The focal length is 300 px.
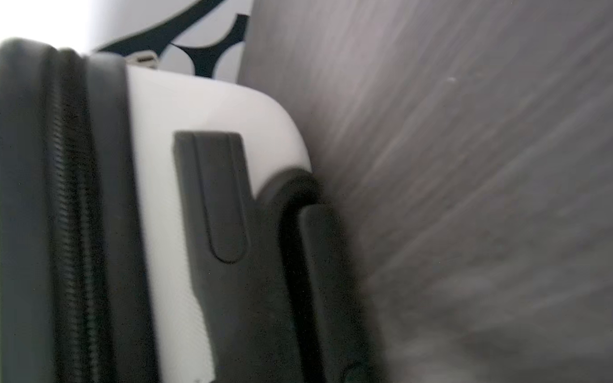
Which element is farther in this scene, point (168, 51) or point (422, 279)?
point (168, 51)

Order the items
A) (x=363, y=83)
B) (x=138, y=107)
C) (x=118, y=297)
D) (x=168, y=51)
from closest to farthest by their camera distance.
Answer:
(x=118, y=297) < (x=138, y=107) < (x=363, y=83) < (x=168, y=51)

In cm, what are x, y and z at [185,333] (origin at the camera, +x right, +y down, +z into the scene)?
(-3.4, 3.7, 7.9)

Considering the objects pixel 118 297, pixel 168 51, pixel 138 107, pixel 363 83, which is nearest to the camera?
pixel 118 297

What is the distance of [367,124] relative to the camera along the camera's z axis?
0.421 feet

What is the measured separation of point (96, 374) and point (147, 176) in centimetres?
5.2

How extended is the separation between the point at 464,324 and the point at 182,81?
121mm

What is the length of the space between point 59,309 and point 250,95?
8.9cm

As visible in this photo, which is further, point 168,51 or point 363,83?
point 168,51

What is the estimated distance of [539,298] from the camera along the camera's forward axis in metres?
0.08

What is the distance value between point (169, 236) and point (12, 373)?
1.76 inches

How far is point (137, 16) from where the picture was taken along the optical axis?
9.52 inches

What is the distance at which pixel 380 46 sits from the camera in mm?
121

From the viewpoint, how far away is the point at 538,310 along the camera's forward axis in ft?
0.25

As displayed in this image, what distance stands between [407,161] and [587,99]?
0.160 ft

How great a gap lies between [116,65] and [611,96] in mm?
129

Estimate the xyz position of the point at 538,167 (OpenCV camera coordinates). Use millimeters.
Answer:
(56, -5, 77)

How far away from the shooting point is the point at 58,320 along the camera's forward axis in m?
0.07

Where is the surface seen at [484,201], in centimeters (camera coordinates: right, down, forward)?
(5.0, 0.3, 8.8)

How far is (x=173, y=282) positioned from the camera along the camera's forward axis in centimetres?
8.2

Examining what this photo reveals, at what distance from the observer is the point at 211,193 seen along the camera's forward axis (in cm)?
8.7

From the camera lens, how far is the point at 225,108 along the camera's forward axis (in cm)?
11.2
